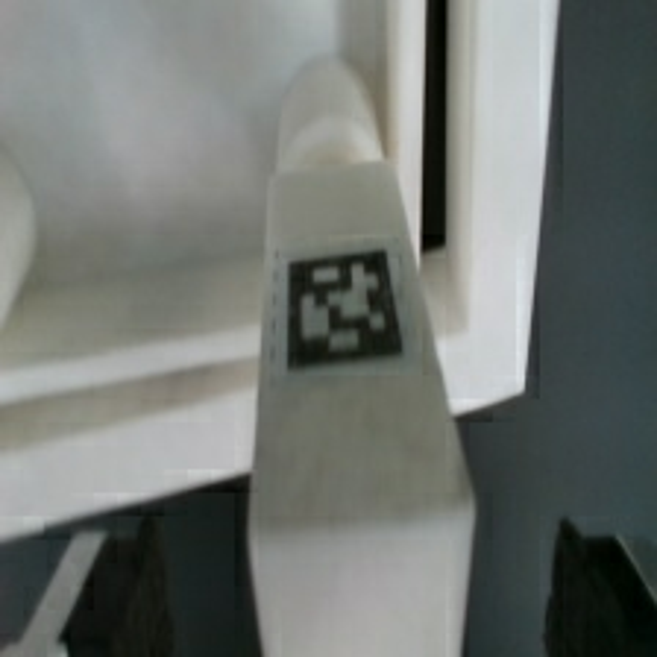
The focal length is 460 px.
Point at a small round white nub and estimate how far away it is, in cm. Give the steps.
Pixel: (329, 118)
Opposite edges: (283, 117), (371, 108)
Apparent size = sqrt((371 - 283)^2 + (117 - 108)^2) = 88 px
True size: about 2.6 cm
Distance from the camera = focal length * true size / apparent size = 460 * 2.6 / 88 = 13.6 cm
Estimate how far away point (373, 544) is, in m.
0.07
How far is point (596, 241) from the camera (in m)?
0.17
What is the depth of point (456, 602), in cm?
7.2
